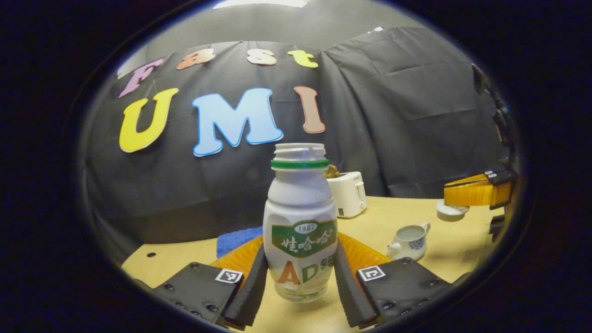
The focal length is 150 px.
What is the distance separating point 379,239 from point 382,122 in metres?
0.790

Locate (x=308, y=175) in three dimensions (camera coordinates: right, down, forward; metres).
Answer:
(0.006, 0.005, 0.095)

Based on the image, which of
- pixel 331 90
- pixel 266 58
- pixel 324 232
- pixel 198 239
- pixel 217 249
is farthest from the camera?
pixel 331 90

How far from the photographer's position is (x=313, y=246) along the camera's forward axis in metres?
0.090

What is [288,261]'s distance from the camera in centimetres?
9.0

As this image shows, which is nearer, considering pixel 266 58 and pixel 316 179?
pixel 316 179

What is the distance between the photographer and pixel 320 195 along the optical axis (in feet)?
0.310

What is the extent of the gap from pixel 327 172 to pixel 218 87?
673 mm

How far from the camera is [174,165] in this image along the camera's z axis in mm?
424

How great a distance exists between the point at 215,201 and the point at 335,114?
2.846 ft

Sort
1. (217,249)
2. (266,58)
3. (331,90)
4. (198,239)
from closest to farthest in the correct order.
(217,249)
(198,239)
(266,58)
(331,90)

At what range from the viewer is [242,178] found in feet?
1.845

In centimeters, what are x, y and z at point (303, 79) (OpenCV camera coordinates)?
(2.8, -63.7, 77.9)

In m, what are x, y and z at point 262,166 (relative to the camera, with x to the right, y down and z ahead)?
(-0.152, -0.014, 0.608)

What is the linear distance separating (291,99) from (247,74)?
299mm

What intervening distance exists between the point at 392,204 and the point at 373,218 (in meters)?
0.154

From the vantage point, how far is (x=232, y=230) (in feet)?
1.736

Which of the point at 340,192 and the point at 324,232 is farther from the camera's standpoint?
the point at 340,192

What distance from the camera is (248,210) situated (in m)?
0.567

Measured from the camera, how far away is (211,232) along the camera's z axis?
0.485 meters

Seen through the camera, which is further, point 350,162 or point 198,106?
point 350,162

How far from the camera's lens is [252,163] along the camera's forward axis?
0.585 meters

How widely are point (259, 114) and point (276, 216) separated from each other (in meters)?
0.621
